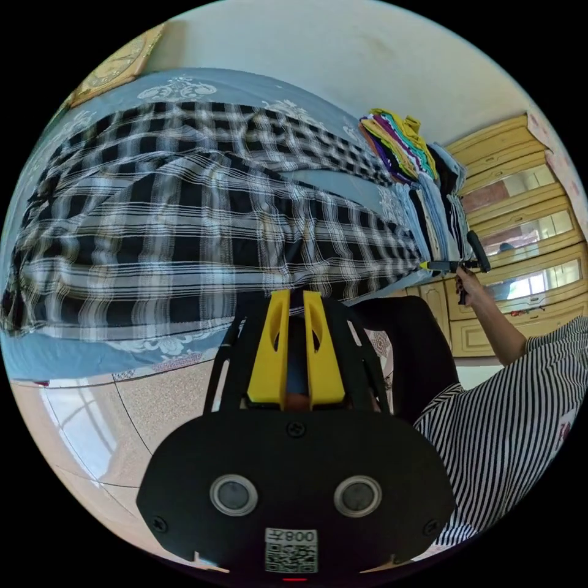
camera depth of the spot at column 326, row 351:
7.9 cm
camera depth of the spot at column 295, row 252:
24.2 cm
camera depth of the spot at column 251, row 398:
6.1 cm
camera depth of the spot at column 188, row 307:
15.8 cm
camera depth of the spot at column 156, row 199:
14.8 cm
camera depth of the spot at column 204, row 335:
16.5 cm
